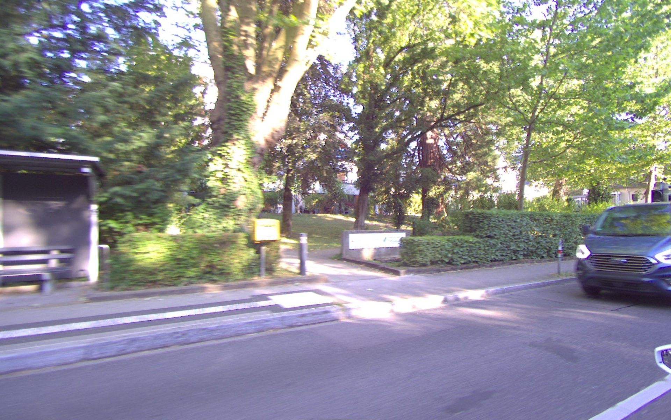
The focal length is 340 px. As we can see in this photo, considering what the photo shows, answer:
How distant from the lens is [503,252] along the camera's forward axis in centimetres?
1148

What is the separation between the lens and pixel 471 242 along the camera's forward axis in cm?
1064

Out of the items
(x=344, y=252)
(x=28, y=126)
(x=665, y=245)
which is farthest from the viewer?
(x=344, y=252)

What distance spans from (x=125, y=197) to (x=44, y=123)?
1.77 metres

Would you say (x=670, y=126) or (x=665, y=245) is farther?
(x=670, y=126)

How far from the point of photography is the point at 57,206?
22.6 feet

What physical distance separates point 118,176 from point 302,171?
56.4 feet

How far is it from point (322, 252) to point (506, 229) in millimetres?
6507

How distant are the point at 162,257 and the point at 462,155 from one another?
2725cm

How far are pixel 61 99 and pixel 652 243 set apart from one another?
37.2 ft

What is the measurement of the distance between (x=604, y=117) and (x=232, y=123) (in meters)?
12.1

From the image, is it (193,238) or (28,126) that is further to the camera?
(193,238)

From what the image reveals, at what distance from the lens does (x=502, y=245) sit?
11.5 metres

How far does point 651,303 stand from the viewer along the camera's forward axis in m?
6.42

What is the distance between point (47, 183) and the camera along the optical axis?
22.4 feet

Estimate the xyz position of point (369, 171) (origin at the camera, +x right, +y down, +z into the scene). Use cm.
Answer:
(166, -209, 1832)

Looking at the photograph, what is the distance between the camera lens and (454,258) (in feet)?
33.8

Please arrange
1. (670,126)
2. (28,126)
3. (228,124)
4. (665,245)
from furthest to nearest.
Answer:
(670,126) → (228,124) → (665,245) → (28,126)

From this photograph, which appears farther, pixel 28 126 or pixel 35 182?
pixel 35 182

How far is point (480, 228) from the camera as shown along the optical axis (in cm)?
1091

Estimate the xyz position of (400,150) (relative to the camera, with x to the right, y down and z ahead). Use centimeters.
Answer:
(381, -362, 2095)

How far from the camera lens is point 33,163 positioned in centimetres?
685

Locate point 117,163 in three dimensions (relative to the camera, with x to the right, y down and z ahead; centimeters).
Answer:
(-437, -93, 682)
